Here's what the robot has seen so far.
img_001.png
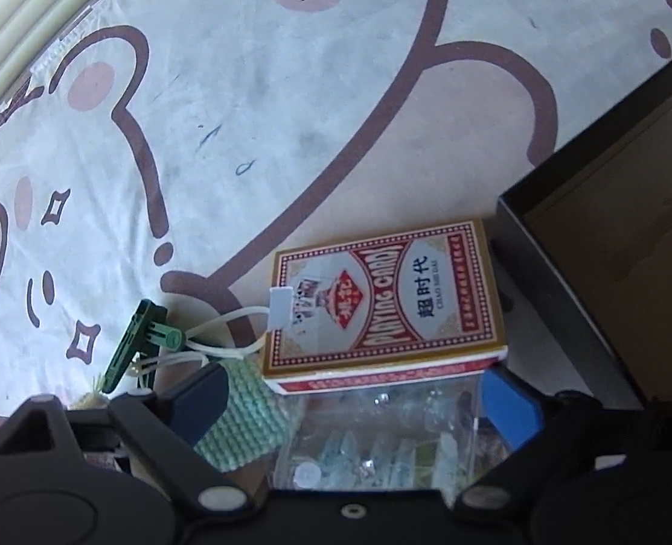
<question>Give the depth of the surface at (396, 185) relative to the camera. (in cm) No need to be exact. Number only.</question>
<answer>20</answer>
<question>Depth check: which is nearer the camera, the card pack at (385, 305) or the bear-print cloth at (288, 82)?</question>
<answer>card pack</answer>
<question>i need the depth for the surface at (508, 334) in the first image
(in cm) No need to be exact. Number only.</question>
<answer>17</answer>
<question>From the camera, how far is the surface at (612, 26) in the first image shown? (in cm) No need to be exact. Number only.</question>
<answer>18</answer>
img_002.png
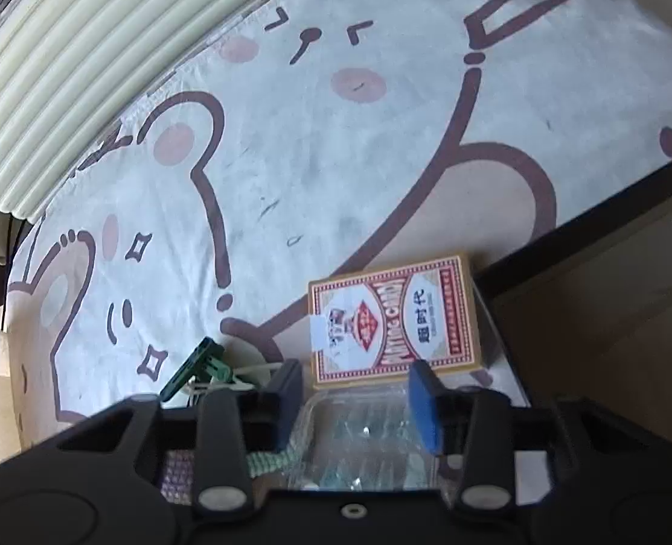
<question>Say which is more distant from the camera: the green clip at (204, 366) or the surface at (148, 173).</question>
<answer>surface at (148, 173)</answer>
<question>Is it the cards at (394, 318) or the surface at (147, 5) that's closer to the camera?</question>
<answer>cards at (394, 318)</answer>
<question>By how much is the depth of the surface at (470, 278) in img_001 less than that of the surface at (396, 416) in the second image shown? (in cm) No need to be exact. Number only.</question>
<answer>7</answer>
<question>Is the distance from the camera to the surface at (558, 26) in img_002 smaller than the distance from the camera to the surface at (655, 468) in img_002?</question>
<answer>no</answer>
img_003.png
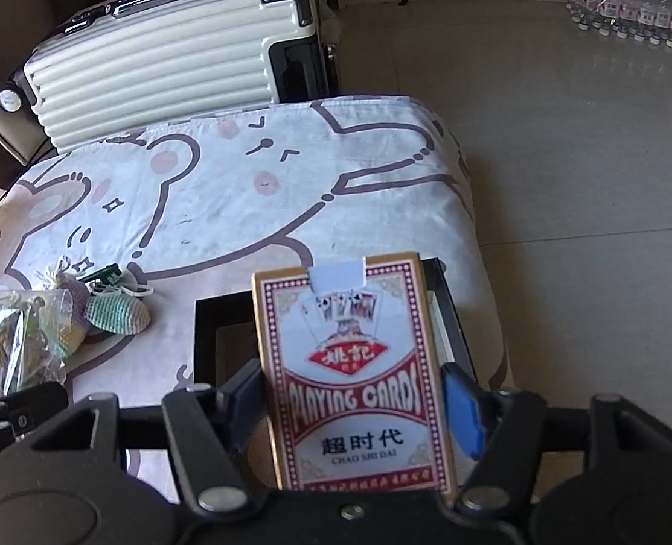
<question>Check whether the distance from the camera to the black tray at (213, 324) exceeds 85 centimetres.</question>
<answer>no</answer>
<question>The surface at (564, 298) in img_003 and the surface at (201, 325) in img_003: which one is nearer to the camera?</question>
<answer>surface at (201, 325) in img_003</answer>
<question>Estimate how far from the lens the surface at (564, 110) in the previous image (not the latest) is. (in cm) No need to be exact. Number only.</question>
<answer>22</answer>
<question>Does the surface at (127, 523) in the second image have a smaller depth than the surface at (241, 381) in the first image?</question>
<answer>yes</answer>
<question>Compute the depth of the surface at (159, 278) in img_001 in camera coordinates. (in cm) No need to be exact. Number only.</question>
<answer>23</answer>
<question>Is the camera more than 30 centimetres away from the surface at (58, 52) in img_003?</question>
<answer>yes</answer>
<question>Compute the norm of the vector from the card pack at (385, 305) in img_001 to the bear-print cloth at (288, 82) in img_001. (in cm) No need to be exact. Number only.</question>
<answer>14</answer>
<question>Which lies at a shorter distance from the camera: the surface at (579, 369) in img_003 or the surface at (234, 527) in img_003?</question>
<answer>surface at (234, 527) in img_003</answer>
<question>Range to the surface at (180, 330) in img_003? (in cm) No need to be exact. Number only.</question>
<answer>41</answer>
